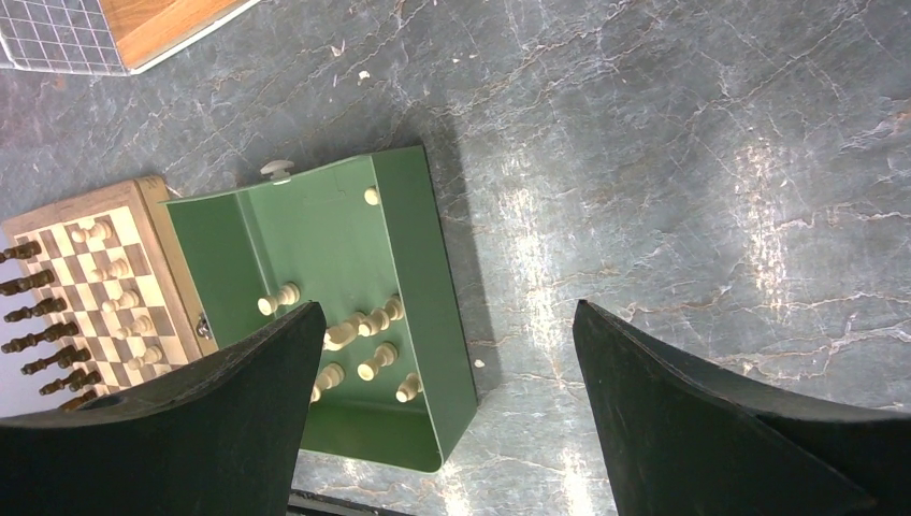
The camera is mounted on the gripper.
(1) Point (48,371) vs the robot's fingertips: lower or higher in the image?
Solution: Lower.
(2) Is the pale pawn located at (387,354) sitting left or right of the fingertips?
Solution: left
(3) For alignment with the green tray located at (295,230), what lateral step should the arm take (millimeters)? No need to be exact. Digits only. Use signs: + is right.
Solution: -118
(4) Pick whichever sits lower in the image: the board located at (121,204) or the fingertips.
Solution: The fingertips.
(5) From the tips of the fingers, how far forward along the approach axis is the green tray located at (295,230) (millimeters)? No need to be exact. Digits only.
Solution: 162
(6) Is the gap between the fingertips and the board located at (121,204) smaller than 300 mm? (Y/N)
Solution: N.
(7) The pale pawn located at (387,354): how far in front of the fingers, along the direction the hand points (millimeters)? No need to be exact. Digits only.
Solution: 82
